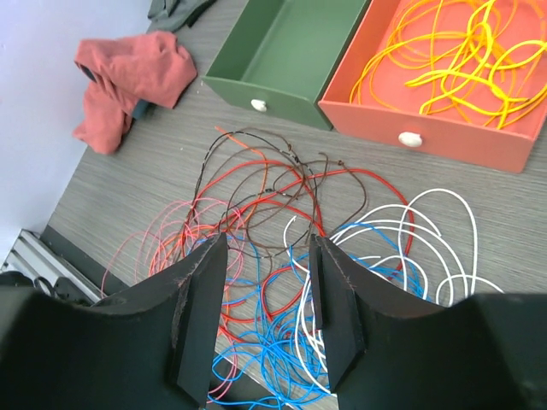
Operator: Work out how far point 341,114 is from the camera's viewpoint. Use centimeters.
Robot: 33.6
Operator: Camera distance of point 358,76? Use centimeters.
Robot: 37.7
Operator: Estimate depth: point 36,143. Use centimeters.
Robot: 65.0
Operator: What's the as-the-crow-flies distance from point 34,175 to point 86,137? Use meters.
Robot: 0.170
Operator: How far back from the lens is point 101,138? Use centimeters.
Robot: 57.3
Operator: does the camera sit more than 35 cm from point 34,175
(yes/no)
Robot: Yes.
